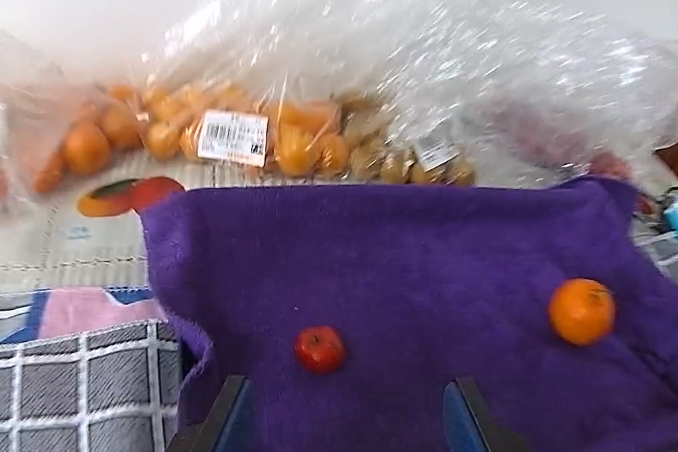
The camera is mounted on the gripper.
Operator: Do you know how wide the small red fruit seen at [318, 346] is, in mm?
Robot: around 23 millimeters
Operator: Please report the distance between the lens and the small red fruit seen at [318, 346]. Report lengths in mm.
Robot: around 228 millimeters
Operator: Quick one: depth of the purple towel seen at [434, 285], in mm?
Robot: around 294 millimeters
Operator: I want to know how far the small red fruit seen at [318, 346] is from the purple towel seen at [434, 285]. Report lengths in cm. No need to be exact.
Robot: around 10 centimeters
